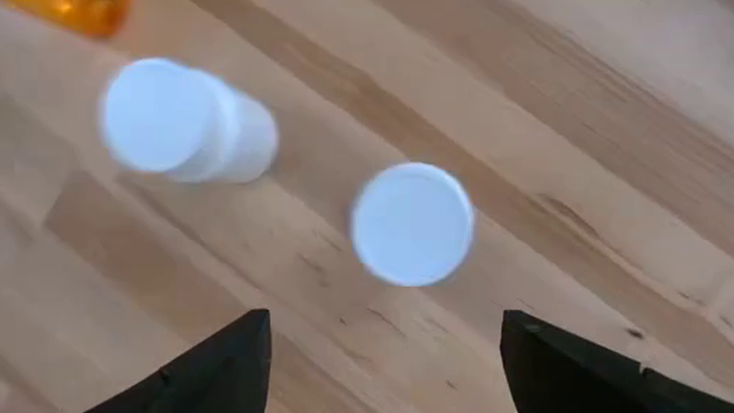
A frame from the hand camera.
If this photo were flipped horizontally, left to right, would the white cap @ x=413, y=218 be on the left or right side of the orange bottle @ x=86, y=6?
left

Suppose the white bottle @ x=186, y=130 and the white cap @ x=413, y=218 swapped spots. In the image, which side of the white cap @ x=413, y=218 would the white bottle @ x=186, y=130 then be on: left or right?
right

